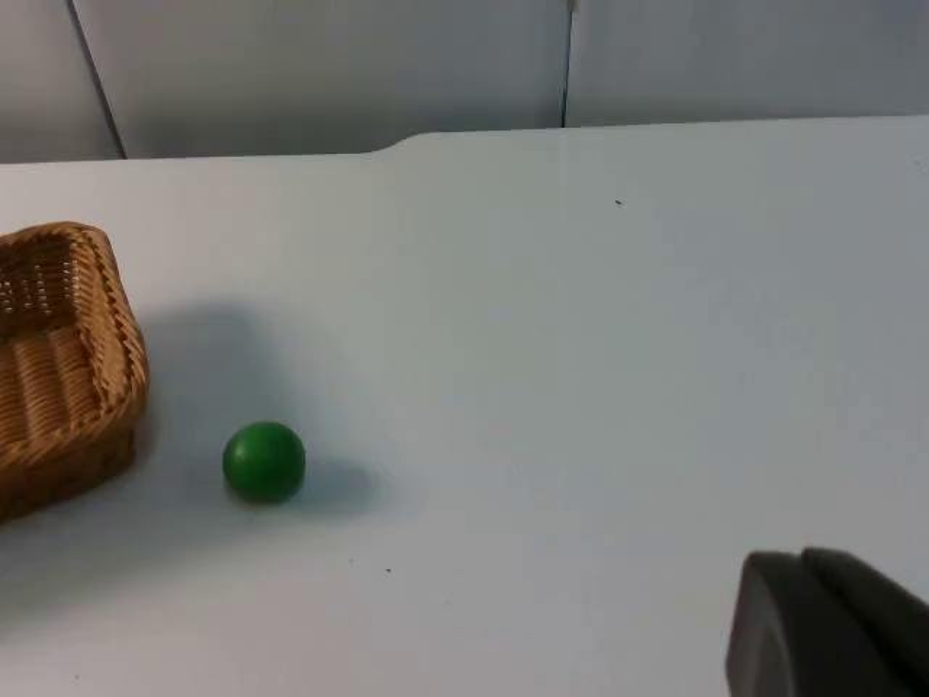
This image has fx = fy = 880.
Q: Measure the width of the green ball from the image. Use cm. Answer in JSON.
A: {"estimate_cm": 4.2}
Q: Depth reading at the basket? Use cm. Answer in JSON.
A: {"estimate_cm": 56.0}
